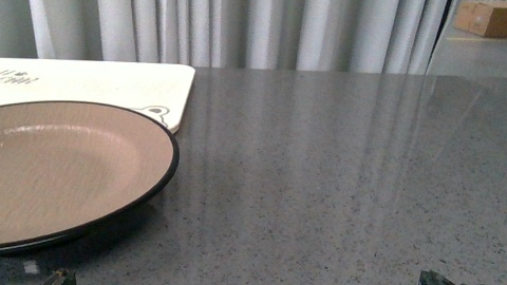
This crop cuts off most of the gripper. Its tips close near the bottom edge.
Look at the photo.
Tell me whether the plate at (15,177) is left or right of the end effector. left
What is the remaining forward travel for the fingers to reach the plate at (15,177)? 21.5 cm
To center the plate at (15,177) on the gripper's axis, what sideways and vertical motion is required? left 15.8 cm and down 8.8 cm
